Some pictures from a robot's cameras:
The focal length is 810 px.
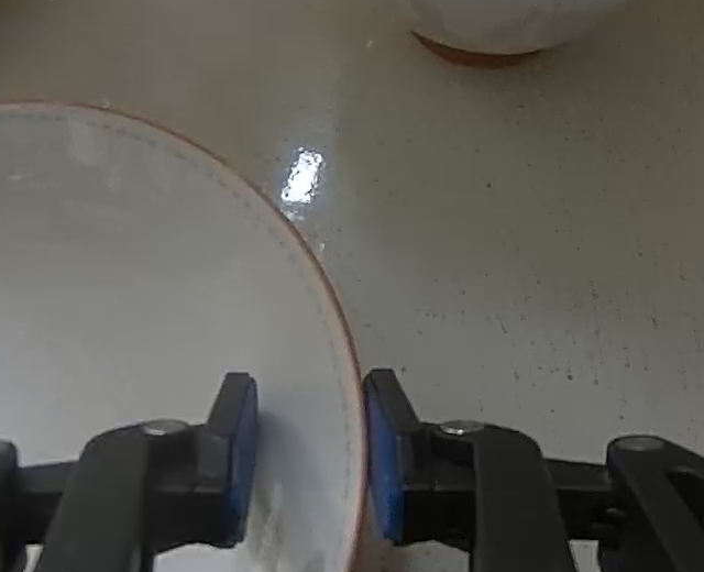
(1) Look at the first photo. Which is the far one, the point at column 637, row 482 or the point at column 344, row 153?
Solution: point at column 344, row 153
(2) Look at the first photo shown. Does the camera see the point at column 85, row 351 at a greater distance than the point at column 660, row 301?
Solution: No.
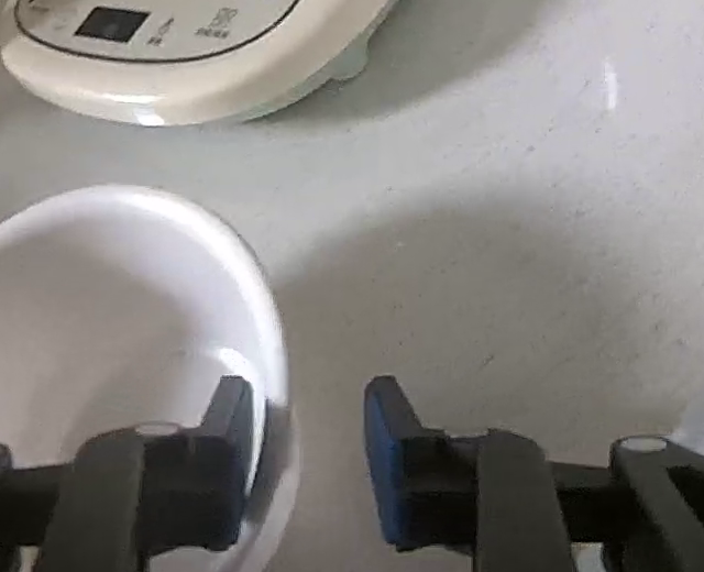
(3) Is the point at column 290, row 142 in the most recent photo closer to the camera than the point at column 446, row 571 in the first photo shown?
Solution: No.
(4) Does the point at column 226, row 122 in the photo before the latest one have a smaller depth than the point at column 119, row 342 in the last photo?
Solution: No.
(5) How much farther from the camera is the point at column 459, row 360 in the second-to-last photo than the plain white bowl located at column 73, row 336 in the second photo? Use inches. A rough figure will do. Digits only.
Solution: 1
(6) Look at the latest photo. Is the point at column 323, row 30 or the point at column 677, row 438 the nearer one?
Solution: point at column 677, row 438
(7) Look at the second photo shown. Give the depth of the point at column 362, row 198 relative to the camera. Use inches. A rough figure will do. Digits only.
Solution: 9
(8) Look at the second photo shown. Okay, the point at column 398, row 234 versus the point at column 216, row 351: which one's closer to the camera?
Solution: point at column 216, row 351
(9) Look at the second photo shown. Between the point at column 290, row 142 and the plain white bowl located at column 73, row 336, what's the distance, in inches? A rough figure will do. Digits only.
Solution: 4
